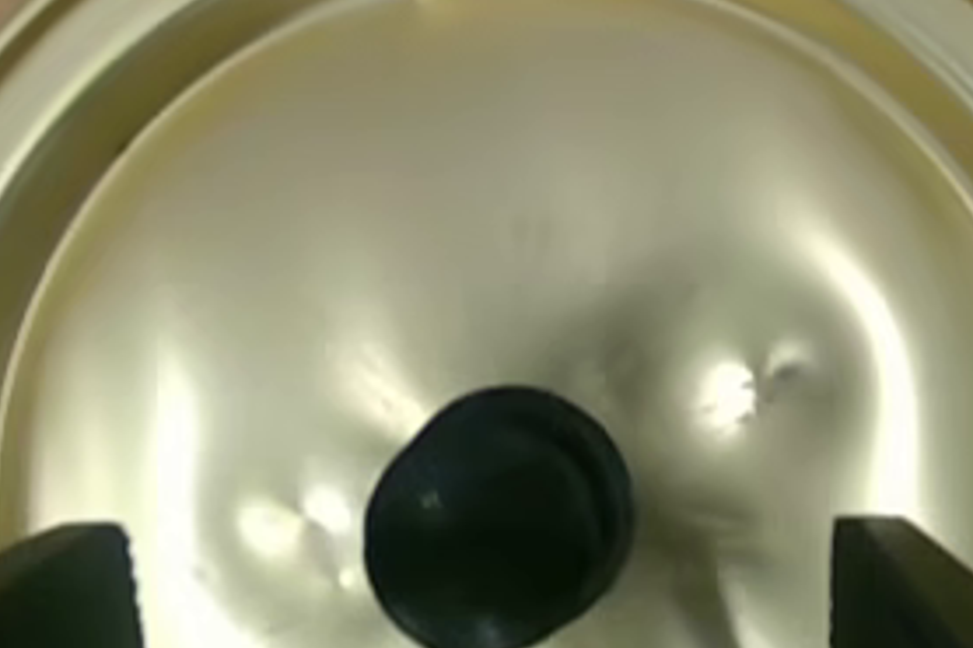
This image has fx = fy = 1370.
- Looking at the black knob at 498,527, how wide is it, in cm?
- 3.0 centimetres
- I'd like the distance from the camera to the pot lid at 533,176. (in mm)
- 170 millimetres
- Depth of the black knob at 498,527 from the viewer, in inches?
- 5.5 inches
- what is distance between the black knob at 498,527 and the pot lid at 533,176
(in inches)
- 1.9 inches
